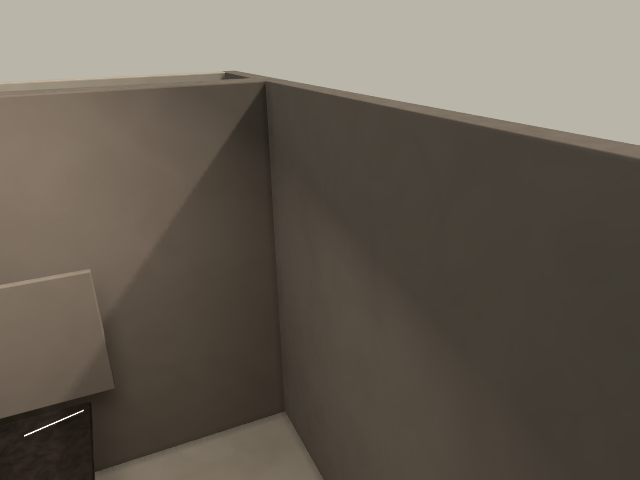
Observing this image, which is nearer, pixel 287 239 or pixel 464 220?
pixel 464 220

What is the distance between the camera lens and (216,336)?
320.1cm

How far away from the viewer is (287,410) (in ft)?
11.724

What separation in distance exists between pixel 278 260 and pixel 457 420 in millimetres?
1728

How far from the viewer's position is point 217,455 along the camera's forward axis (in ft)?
10.763

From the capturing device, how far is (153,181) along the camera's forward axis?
8.911 ft

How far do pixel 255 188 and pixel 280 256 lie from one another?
1.461 ft

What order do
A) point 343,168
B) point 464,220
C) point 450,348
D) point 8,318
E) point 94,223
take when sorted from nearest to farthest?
1. point 464,220
2. point 450,348
3. point 343,168
4. point 8,318
5. point 94,223

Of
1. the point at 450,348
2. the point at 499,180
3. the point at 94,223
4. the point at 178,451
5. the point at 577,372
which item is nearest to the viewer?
the point at 577,372

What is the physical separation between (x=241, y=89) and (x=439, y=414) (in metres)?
1.940

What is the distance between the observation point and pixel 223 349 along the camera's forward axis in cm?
325.6

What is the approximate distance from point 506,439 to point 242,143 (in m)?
2.050

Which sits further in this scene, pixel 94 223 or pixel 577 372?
pixel 94 223

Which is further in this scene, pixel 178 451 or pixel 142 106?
pixel 178 451

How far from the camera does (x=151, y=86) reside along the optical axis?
259.5 centimetres

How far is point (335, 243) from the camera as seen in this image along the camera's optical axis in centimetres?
228.9

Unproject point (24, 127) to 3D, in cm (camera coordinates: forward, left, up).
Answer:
(238.6, 140.3, 53.4)

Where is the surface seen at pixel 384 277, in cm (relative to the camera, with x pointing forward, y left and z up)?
(192.0, -24.6, -14.3)

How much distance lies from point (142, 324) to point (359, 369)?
1.406 m

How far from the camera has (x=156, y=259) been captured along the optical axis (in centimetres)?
286.9

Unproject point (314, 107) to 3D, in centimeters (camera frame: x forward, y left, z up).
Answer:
(224.1, 2.5, 59.1)

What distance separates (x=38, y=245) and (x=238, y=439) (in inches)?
70.79

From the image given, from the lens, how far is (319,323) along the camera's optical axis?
2.663 meters
